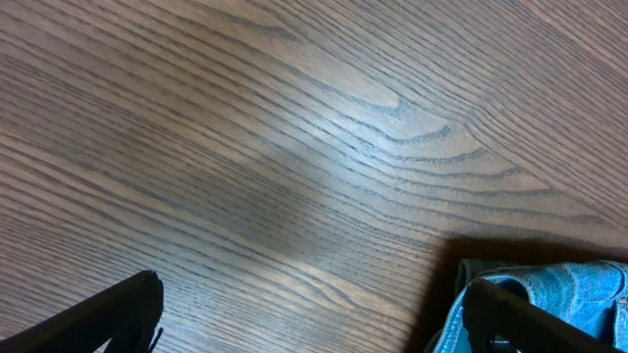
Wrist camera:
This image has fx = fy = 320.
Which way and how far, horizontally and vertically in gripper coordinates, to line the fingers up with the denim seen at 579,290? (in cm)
right 17; down 8

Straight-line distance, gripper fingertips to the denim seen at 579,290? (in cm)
20

